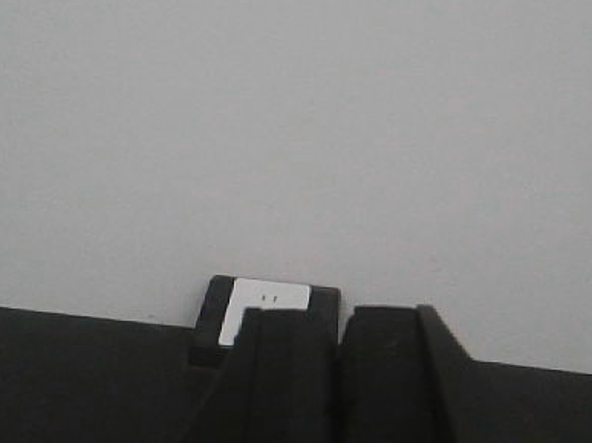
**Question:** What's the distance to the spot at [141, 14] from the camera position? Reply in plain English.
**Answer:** The distance from the camera to the spot at [141, 14] is 836 mm.

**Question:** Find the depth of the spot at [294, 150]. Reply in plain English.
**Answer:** In camera coordinates, the spot at [294, 150] has a depth of 851 mm.

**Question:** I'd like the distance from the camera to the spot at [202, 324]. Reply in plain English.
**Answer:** The spot at [202, 324] sits 845 mm from the camera.

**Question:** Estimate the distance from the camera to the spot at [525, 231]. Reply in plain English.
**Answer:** The photo places the spot at [525, 231] at a depth of 833 mm.

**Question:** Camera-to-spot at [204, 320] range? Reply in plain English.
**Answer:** The depth at the spot at [204, 320] is 851 mm.

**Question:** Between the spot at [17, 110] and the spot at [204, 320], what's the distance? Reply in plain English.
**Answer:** Measured in 3D, the distance from the spot at [17, 110] to the spot at [204, 320] is 325 mm.

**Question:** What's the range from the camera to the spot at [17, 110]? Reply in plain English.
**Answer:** The distance from the camera to the spot at [17, 110] comes out to 887 mm.

